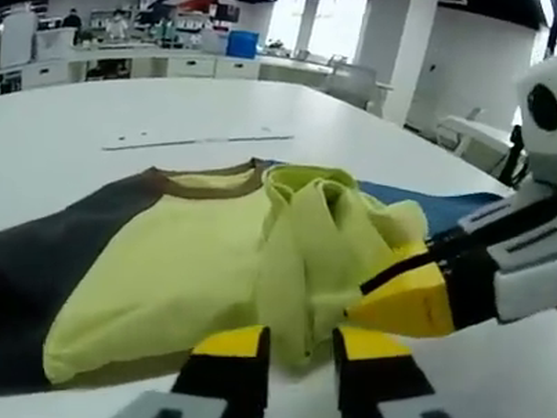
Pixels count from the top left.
Need depth of the garment at (190, 263) from the camera. I need it in centimeters. -> 18.5 centimetres
Guess how far the spot at (203, 35) is from the lens. I need it in centimeters. -> 248.5 centimetres
Estimate the distance from the camera to the thin white strip at (198, 137). I need it in centimeters. -> 39.9 centimetres
